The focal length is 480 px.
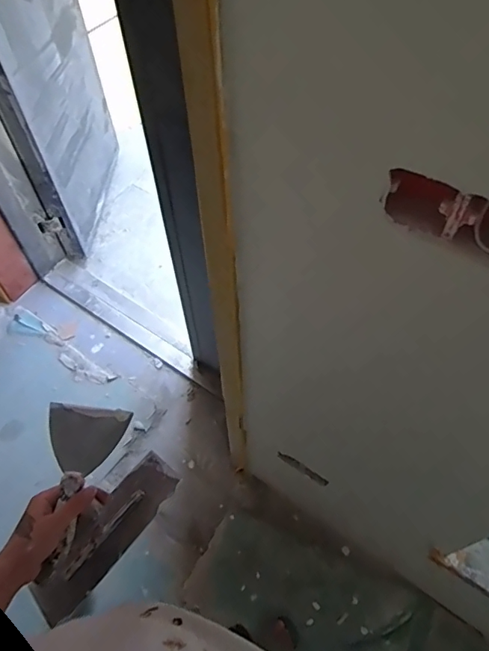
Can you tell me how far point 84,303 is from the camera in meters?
2.113

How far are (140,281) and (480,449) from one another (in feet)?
5.052

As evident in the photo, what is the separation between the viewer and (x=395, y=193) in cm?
51.3

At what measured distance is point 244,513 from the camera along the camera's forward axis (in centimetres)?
159.9

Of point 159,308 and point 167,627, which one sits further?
point 159,308

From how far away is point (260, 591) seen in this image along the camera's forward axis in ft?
4.869

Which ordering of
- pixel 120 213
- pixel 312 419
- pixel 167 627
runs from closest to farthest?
pixel 167 627 < pixel 312 419 < pixel 120 213

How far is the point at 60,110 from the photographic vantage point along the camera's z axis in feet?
6.278

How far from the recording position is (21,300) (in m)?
2.120

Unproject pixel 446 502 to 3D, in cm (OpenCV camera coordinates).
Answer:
(57.7, 50.8, 137.4)

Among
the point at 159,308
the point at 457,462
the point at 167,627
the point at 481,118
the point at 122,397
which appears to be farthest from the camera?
the point at 159,308

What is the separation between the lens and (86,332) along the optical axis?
202.4cm

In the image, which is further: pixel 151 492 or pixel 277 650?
pixel 277 650

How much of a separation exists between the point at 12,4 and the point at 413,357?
1.683m

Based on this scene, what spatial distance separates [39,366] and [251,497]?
1.007 metres

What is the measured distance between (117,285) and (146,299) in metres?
0.173

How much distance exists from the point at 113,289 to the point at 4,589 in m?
1.685

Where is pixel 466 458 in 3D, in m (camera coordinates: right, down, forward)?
(0.624, 0.374, 1.351)

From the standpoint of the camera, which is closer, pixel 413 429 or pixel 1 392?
pixel 413 429

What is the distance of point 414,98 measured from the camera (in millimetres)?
605

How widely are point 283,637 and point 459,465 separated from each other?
0.713 m

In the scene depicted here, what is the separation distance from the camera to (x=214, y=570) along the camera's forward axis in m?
1.523

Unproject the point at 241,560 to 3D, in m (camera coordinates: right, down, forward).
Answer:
(-0.008, 0.752, 1.535)
